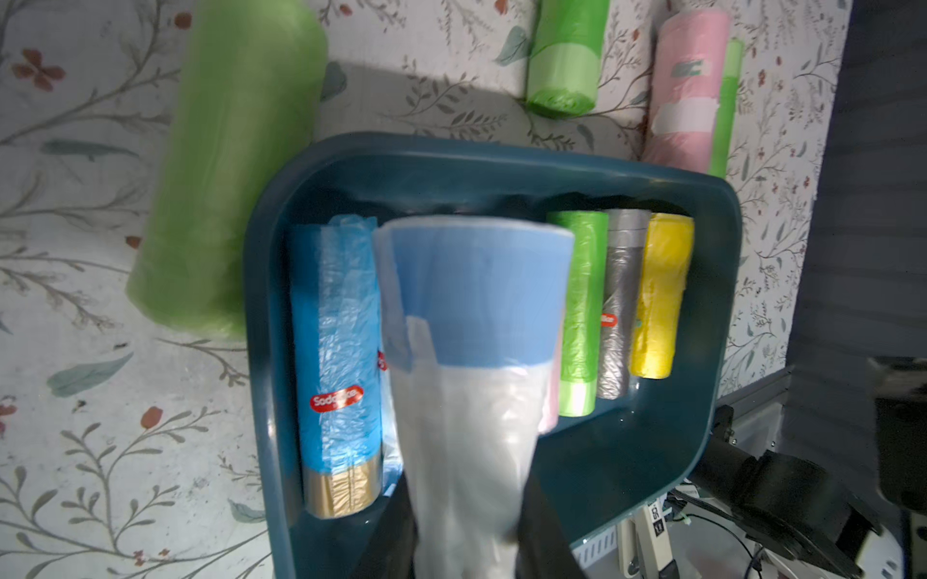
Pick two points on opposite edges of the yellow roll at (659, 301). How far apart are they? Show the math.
Actual size ≈ 13.2 cm
Edge pixels: (646, 377), (674, 215)
Size in pixels = √((674 − 646)² + (377 − 215)²) = 164 px
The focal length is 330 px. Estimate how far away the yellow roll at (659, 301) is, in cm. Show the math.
Depth = focal length × actual size ÷ size in pixels = 330 × 13.2 ÷ 164 = 26.6 cm
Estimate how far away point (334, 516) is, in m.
0.172
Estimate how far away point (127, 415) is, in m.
0.162
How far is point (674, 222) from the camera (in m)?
0.266
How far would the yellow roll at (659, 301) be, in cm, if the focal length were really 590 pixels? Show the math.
Depth = focal length × actual size ÷ size in pixels = 590 × 13.2 ÷ 164 = 47.5 cm
